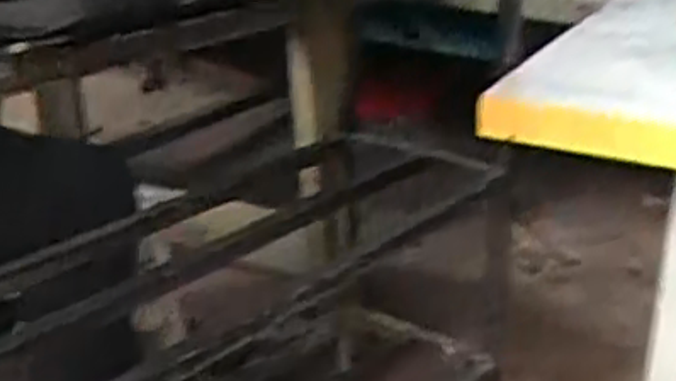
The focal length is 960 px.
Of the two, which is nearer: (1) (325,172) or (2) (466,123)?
(1) (325,172)

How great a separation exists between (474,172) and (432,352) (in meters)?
0.35

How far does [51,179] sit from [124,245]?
206mm

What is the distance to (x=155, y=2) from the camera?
1.940ft

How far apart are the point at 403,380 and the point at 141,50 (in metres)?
0.82

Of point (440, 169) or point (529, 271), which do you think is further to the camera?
point (529, 271)

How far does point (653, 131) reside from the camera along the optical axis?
76.4 centimetres

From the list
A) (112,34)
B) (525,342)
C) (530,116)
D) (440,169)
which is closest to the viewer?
(112,34)

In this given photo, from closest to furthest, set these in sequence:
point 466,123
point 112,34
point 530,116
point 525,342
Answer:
point 112,34
point 530,116
point 466,123
point 525,342

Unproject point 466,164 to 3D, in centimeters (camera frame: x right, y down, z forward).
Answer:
(14.0, -2.9, 104.2)

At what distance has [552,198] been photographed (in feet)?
8.03

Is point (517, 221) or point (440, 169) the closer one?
point (440, 169)

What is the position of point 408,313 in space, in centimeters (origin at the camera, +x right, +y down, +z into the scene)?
(15.5, 27.1, 210.5)

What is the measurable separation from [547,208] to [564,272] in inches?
9.66

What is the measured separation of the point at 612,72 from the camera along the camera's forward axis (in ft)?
3.14

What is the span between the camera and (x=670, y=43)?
103.1 cm

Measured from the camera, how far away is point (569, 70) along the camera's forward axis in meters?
0.91

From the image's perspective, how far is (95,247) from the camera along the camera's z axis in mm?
904

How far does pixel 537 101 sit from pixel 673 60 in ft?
0.82

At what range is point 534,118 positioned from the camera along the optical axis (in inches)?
32.45

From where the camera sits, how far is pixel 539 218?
2.33 m

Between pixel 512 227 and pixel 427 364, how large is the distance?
0.97 metres

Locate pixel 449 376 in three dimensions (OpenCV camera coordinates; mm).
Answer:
(156, 260, 1339)
